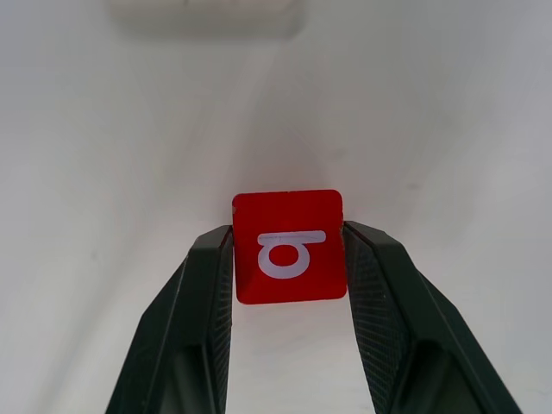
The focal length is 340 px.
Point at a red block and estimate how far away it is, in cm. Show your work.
Location: (288, 241)
Opposite edges: (286, 192), (292, 301)
Size in the image = √((292 − 286)² + (301 − 192)²) = 109 px
Real size ≈ 3.1 cm
Distance from the camera = focal length × real size / size in the image = 340 × 3.1 / 109 = 9.7 cm
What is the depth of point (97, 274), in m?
0.12
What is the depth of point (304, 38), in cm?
10.5
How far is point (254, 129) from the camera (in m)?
0.11
